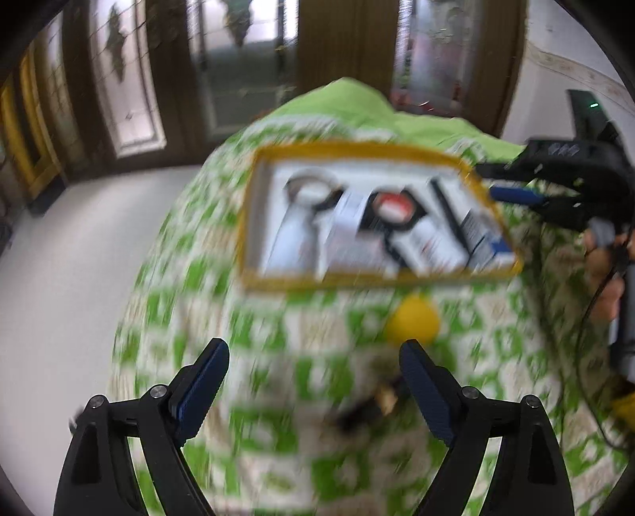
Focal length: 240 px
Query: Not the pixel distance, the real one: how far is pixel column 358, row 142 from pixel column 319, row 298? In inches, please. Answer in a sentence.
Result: The distance of pixel column 358, row 142 from pixel column 319, row 298 is about 8 in.
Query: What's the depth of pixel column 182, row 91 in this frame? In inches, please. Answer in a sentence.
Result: The camera is separated from pixel column 182, row 91 by 34 in.
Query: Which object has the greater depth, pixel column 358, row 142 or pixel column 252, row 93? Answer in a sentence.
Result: Of pixel column 358, row 142 and pixel column 252, row 93, the one sitting further away is pixel column 252, row 93.
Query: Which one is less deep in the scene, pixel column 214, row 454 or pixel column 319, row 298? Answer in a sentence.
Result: Between pixel column 214, row 454 and pixel column 319, row 298, the one closer to the camera is pixel column 214, row 454.
